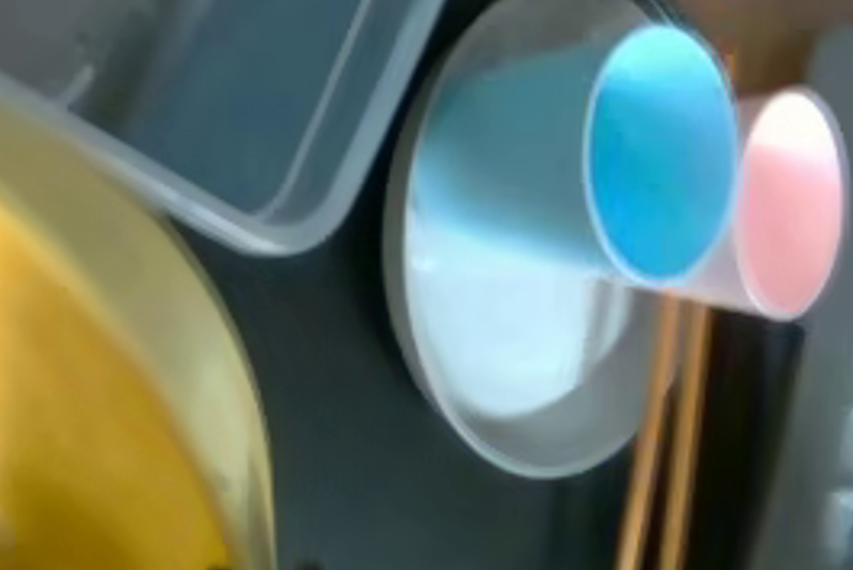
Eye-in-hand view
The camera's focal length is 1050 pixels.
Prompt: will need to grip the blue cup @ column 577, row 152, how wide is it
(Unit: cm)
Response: Approximately 6.9 cm

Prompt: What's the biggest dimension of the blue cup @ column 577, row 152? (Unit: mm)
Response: Approximately 98 mm

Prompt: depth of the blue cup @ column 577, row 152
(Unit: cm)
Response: Approximately 29.7 cm

